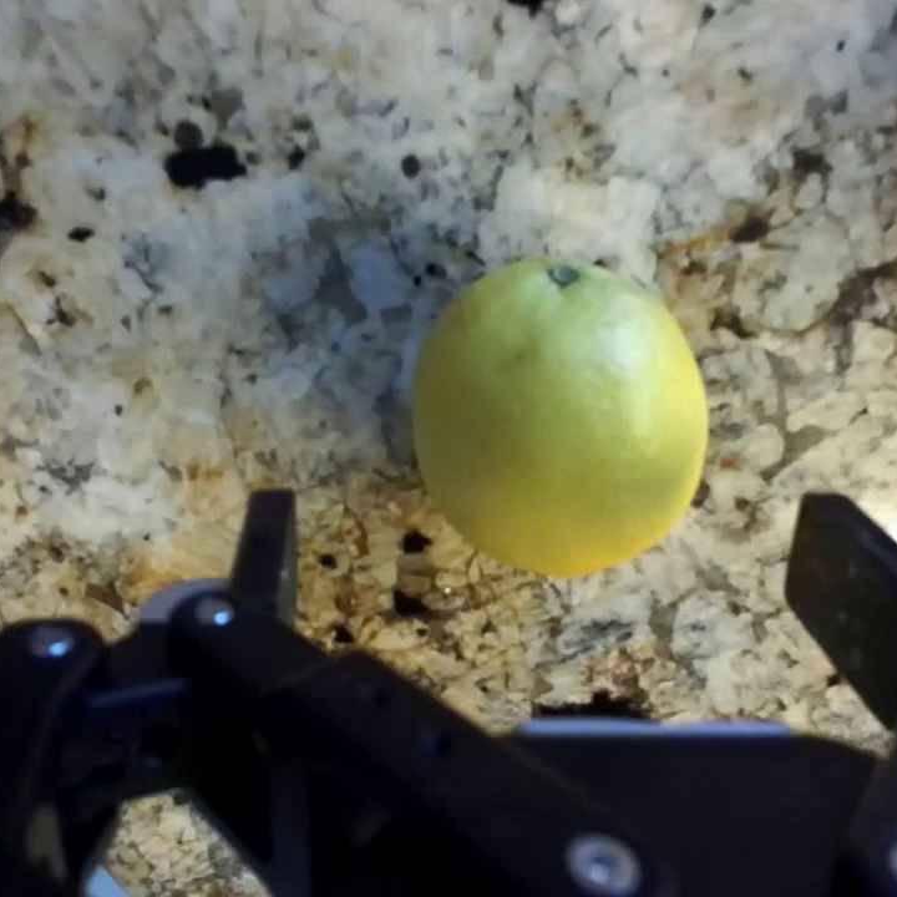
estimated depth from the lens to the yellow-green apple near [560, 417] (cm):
16
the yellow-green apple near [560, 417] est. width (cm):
6
